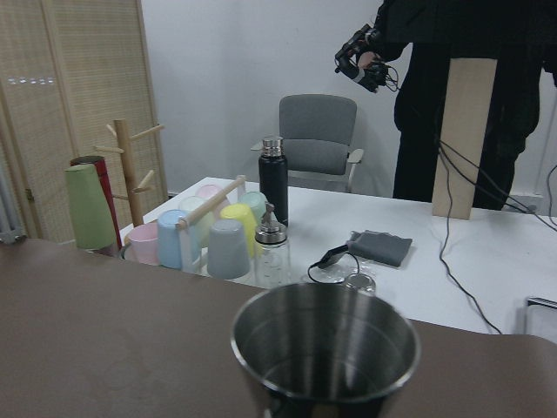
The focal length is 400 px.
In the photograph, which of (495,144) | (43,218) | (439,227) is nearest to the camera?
(439,227)

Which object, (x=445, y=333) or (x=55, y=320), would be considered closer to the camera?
(x=445, y=333)

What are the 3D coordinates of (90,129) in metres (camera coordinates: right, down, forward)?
(-0.746, -0.325, 1.605)

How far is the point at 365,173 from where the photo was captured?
2.403 meters

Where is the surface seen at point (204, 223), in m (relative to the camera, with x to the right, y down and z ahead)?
(-0.136, 0.022, 0.737)

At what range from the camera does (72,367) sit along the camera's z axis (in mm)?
458

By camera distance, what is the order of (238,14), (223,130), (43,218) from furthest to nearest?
(223,130) > (238,14) > (43,218)

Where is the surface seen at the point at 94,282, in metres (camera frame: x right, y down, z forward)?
(-0.279, 0.108, 0.612)

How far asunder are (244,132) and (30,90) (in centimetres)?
140.3

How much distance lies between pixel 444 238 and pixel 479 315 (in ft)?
0.953

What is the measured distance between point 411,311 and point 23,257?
670mm

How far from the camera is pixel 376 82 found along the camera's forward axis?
1.171m

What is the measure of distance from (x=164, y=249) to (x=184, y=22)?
2123 millimetres

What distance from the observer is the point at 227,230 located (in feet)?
2.125

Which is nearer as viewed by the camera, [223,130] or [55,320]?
[55,320]

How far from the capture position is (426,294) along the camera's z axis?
753 millimetres

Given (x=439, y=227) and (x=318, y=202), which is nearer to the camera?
(x=439, y=227)

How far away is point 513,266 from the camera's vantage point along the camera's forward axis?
83.9cm

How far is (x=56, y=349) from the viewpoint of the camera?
0.485 m

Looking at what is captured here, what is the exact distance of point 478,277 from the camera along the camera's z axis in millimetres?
803

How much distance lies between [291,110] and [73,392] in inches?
78.95

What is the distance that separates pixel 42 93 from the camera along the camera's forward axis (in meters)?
1.352

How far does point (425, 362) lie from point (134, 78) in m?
1.665
